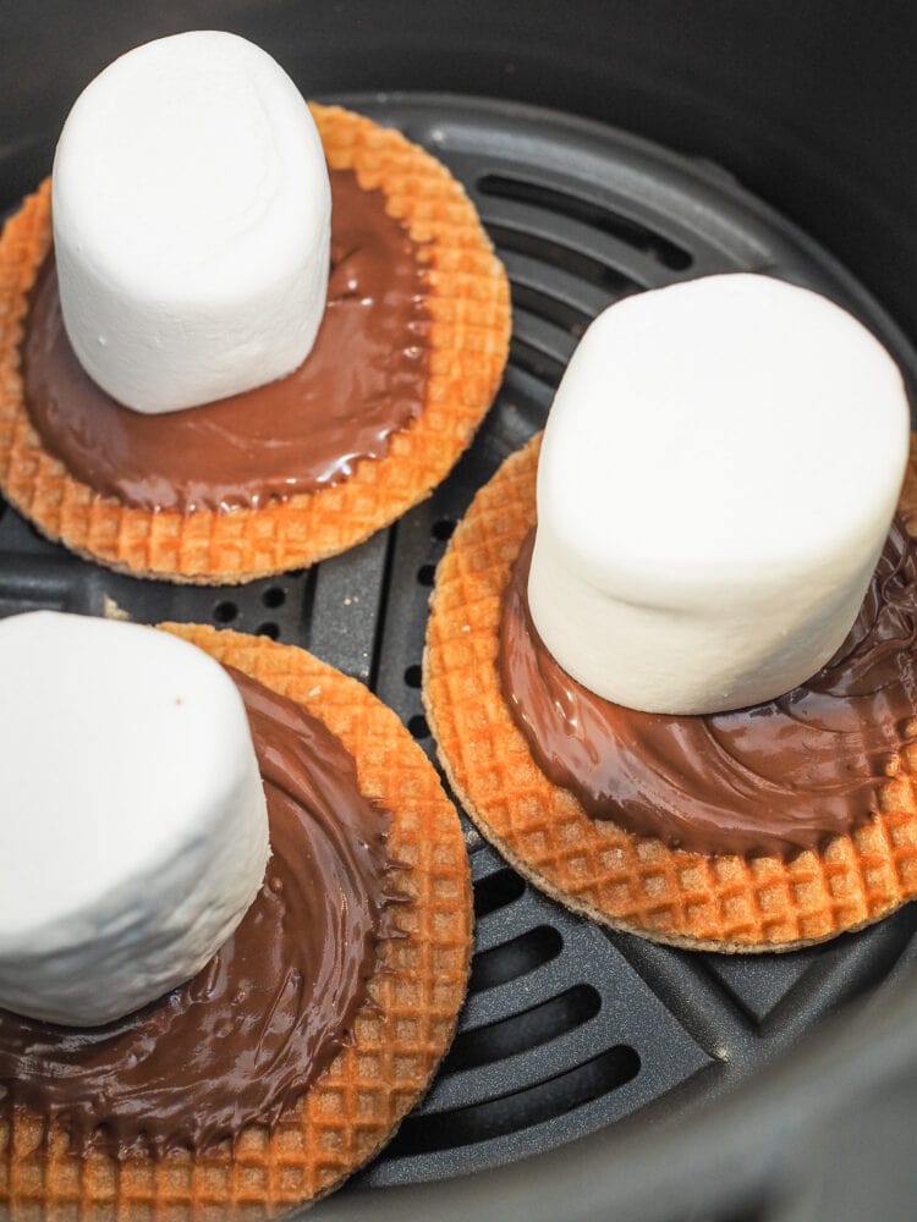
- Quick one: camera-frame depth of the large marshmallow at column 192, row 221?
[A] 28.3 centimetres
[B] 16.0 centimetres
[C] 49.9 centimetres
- A
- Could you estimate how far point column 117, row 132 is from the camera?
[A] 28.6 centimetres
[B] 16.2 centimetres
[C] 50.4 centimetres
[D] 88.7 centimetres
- A
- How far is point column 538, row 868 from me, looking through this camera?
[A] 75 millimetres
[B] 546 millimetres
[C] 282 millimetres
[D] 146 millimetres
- C
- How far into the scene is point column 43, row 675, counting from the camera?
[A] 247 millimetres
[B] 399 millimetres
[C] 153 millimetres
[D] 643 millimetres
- A
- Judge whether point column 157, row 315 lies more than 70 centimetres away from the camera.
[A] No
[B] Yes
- A
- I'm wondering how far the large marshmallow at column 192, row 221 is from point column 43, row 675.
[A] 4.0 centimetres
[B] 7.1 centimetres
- B
